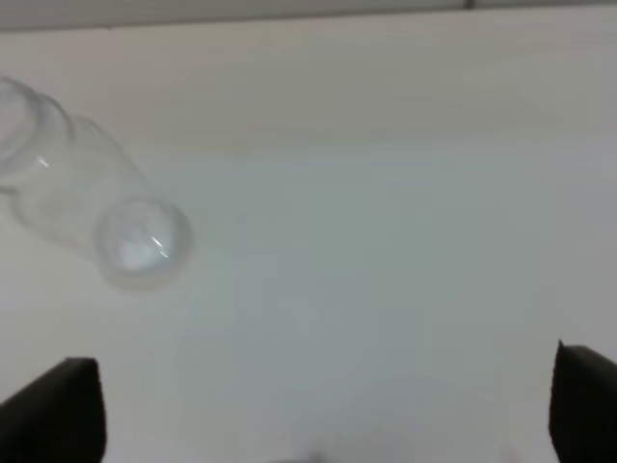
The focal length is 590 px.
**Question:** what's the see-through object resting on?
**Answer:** On a pale, flat surface.

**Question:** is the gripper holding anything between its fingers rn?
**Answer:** No, nothing is between them.

**Question:** How far into the scene is the spot at (92,198), counting from the camera? No need to be exact.
**Answer:** It's about 42 centimeters away.

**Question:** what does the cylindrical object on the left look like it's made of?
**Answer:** It looks like clear plastic or glass.

